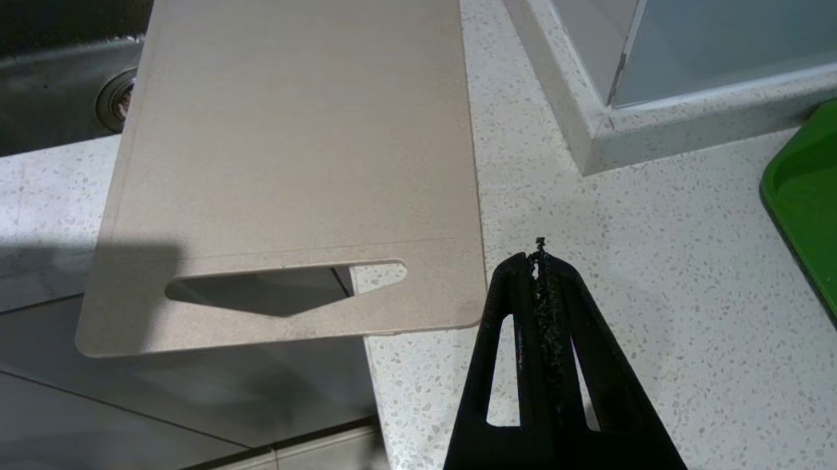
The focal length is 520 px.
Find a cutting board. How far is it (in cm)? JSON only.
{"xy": [292, 159], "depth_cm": 35.2}
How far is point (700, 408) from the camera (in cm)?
30.0
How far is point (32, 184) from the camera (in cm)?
33.8
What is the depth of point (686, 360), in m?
0.312
